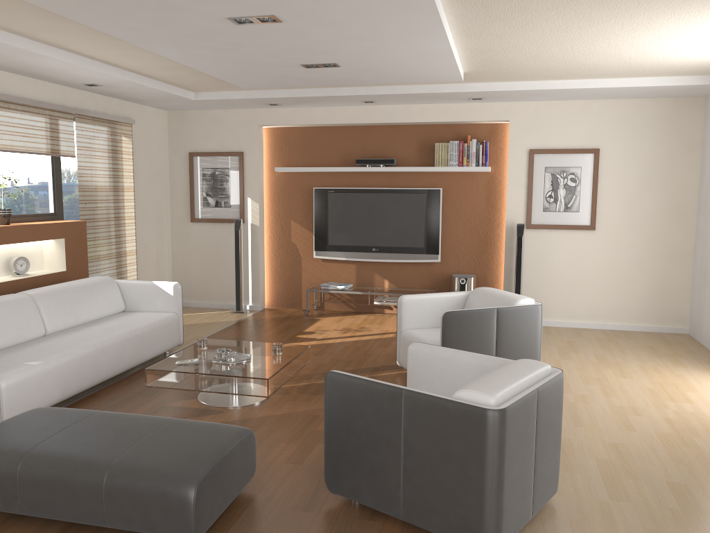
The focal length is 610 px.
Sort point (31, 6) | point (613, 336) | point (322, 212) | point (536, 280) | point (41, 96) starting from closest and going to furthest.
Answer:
1. point (31, 6)
2. point (41, 96)
3. point (613, 336)
4. point (536, 280)
5. point (322, 212)

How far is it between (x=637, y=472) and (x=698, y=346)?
133 inches

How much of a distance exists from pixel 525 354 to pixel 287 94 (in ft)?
12.3

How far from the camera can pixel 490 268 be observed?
7.35 meters

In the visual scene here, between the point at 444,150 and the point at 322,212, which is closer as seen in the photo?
the point at 444,150

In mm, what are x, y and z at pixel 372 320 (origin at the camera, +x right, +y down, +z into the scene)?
(208, 641, 7239)

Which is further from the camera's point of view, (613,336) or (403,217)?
(403,217)

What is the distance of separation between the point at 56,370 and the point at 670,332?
6.03m

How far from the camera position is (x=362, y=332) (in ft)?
21.7

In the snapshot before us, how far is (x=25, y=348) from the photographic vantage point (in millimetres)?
4421

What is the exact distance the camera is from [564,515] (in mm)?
2903

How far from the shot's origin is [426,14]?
350cm

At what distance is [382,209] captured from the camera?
7480 mm

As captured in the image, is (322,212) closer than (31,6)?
No

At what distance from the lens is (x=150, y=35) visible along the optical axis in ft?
13.1

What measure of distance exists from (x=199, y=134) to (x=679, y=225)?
570cm

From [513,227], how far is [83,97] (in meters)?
4.80

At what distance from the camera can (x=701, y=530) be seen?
9.12 feet

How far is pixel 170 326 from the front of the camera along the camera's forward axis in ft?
18.2

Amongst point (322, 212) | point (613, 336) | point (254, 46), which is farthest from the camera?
point (322, 212)

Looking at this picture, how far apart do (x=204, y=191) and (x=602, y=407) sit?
540 cm

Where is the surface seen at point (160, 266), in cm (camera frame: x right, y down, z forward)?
(-246, 0, 778)

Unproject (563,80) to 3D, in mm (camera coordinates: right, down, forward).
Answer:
(2016, -1801, 5950)
